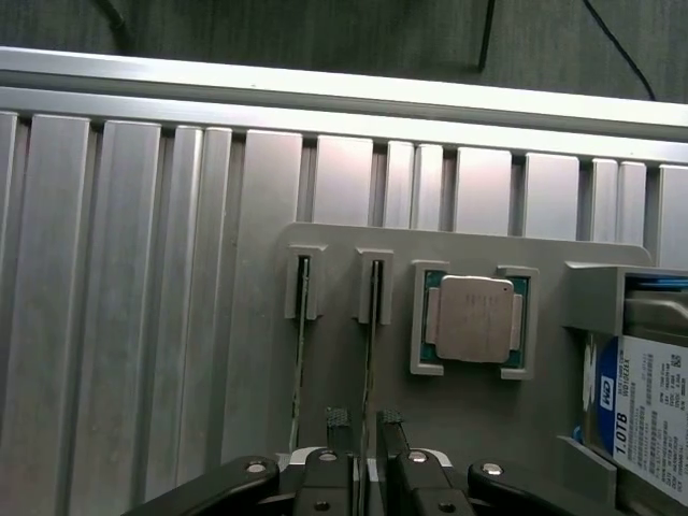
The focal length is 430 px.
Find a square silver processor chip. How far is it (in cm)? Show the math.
Position in the image: (476, 305)
Edges: (472, 361), (477, 277)
Size in pixels = √((477 − 472)² + (361 − 277)²) = 84 px
Actual size ≈ 4.3 cm
Distance from the camera = focal length × actual size ÷ size in pixels = 430 × 4.3 ÷ 84 = 22.0 cm
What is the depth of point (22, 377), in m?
0.228
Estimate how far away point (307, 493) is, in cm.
9.0
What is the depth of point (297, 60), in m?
1.095
